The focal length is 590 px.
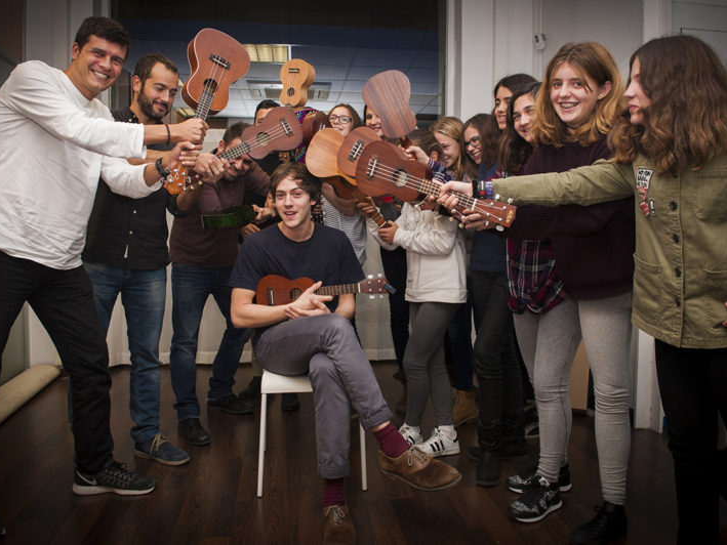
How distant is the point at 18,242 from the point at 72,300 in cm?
29

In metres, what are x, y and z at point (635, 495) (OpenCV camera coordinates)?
(1.06, 0.87, 2.31)

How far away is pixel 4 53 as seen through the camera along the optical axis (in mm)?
3586

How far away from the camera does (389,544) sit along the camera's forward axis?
1.99m

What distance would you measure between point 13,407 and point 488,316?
261cm

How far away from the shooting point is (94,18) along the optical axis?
83.4 inches

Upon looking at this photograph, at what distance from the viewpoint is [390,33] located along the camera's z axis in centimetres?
461

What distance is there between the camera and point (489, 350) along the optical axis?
8.14 ft

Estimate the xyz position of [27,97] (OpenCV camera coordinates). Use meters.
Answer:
(-1.10, -0.57, 1.96)

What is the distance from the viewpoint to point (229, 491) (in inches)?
94.3

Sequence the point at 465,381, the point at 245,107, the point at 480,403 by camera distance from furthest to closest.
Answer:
the point at 245,107, the point at 465,381, the point at 480,403

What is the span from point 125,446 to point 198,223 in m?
1.13

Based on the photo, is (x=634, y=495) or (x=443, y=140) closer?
(x=634, y=495)

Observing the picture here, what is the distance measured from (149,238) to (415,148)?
1.22 metres

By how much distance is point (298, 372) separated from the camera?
2338 millimetres

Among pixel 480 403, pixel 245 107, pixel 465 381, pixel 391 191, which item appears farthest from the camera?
pixel 245 107

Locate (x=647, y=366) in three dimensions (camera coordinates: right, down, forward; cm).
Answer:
(147, 49, 306)

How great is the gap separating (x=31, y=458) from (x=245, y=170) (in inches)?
65.0

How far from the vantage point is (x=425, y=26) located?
4.53 m

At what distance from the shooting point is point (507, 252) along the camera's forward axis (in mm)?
2337

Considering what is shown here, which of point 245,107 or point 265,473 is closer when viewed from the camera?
point 265,473

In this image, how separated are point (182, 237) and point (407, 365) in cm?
128

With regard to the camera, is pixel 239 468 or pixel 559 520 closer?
pixel 559 520
